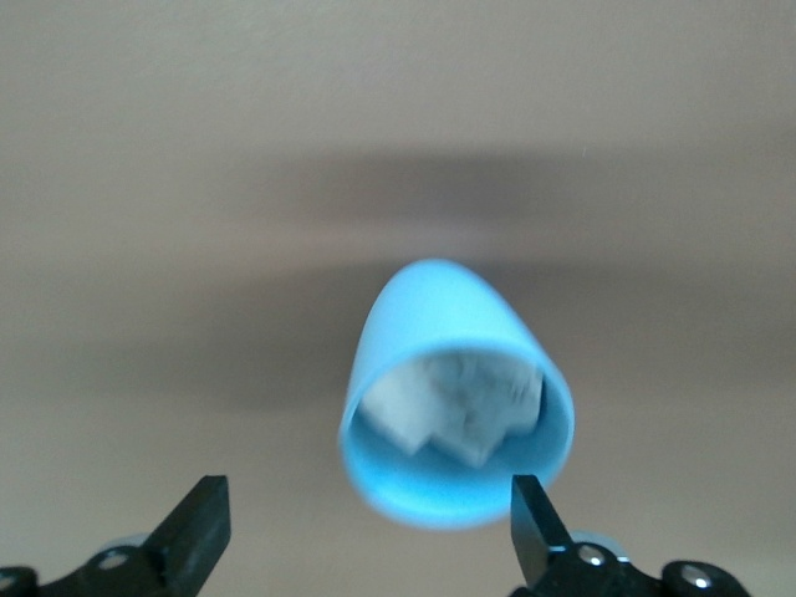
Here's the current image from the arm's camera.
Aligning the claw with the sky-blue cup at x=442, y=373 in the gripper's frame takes 3 cm right and 3 cm up.
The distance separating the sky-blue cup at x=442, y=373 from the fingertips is 5 cm.
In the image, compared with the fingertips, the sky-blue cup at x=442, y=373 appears higher.
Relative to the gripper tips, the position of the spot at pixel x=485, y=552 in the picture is lower.
